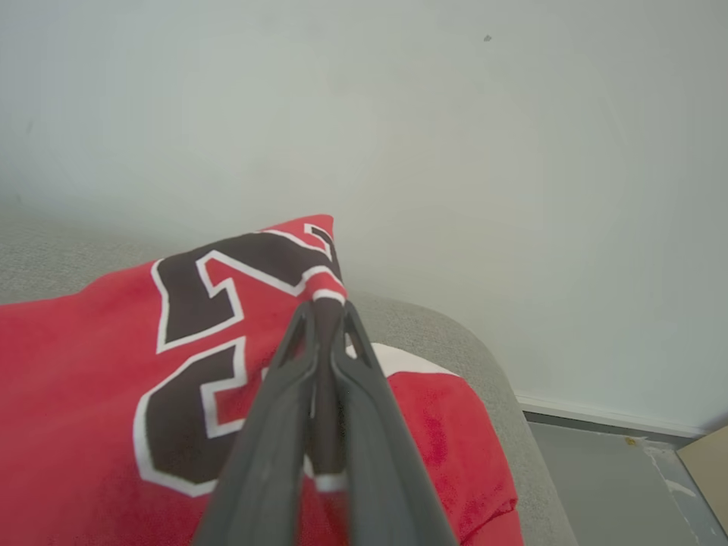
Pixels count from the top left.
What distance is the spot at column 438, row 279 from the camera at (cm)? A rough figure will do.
Roughly 49 centimeters from the viewpoint.
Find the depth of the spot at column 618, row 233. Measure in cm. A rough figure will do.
Roughly 46 centimeters from the viewpoint.
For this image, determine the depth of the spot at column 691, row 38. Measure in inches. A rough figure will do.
Roughly 13 inches from the viewpoint.
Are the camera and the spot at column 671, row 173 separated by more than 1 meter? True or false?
False
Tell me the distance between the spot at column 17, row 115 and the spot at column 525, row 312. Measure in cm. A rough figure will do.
My estimate is 63 centimeters.
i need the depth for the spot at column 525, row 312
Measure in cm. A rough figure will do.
Close to 53 centimeters.
